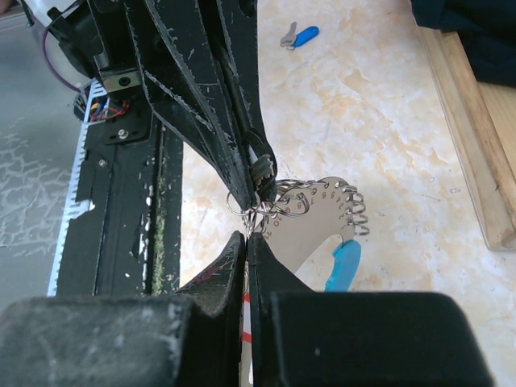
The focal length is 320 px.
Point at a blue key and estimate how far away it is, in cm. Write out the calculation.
Location: (310, 32)
Edges: (292, 44), (317, 27)
Size in the image = √((317 - 292)² + (44 - 27)²) = 30 px
Real size ≈ 4.7 cm
Distance = focal length × real size / size in the image = 320 × 4.7 / 30 = 50.1 cm
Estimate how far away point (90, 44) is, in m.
0.369
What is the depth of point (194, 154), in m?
0.423
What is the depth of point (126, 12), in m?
0.123
